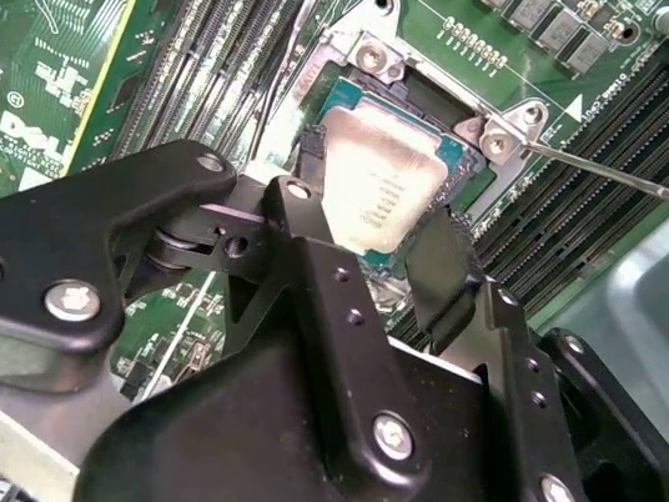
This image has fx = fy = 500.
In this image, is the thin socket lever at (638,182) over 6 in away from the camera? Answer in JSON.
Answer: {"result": false}
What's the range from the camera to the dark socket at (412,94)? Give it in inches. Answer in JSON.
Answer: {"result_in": 5.7}
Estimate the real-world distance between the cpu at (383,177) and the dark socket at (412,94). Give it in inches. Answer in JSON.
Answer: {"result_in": 1.0}
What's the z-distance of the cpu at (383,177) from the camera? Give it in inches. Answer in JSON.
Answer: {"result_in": 6.0}
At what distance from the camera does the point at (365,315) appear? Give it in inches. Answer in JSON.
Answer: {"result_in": 3.2}
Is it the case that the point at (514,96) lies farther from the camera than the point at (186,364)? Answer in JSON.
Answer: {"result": false}
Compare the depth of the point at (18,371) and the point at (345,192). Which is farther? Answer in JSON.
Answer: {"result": "point at (345,192)"}
